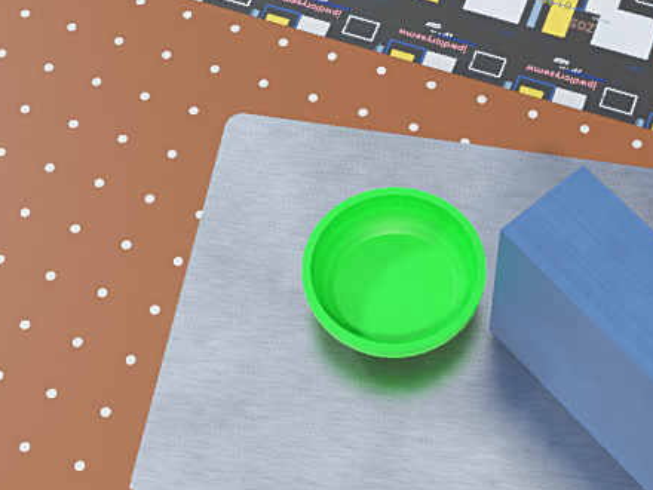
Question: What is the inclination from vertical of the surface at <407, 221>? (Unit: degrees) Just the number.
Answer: 43

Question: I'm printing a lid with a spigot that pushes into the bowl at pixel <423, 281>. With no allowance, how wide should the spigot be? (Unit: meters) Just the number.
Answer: 0.09

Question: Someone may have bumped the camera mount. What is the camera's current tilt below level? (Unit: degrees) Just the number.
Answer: 62

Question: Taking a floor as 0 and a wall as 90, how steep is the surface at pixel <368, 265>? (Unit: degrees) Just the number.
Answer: 0

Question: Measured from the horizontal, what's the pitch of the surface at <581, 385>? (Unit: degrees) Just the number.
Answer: 90

